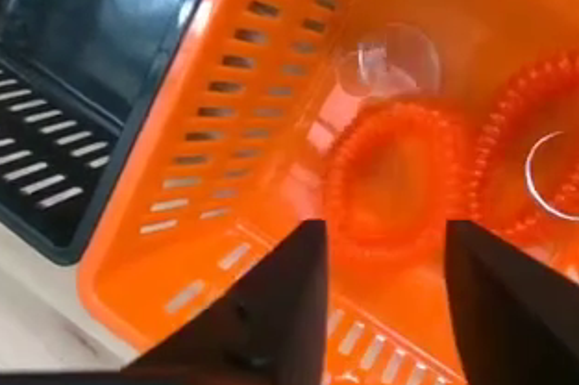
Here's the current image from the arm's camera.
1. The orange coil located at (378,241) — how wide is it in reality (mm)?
~41 mm.
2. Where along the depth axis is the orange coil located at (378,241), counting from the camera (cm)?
~17.7 cm.
